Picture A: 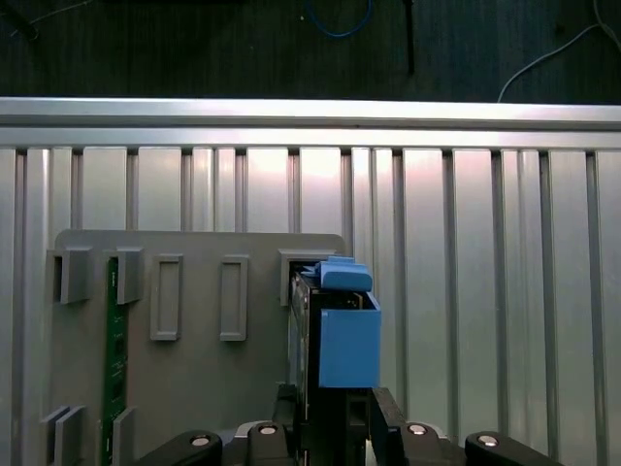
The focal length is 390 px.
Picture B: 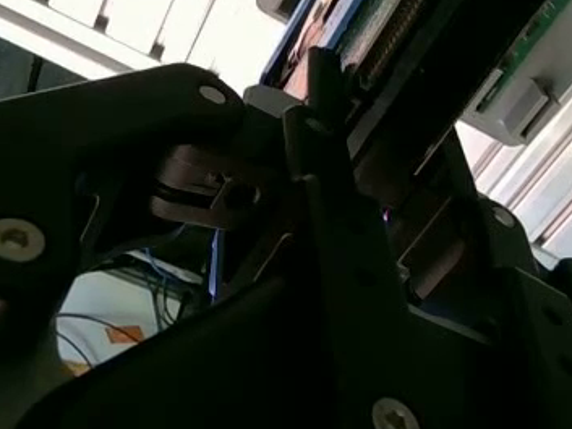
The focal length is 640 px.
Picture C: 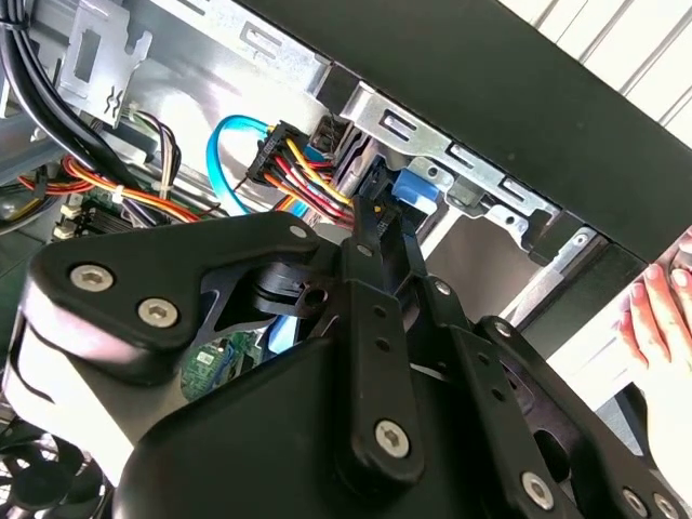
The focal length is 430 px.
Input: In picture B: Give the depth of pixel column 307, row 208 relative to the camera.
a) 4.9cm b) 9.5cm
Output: b)
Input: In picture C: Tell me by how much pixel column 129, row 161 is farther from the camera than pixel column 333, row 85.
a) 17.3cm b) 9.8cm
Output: a)
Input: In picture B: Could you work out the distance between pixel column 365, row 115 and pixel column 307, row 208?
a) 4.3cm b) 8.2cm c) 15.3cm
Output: a)
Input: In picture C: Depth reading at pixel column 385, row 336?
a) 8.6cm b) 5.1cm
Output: a)
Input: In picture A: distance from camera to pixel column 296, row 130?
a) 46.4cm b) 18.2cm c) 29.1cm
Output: c)
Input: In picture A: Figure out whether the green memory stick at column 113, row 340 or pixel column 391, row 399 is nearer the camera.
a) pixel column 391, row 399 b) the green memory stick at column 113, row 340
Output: a)
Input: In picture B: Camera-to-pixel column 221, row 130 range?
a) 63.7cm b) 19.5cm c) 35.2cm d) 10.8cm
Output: d)
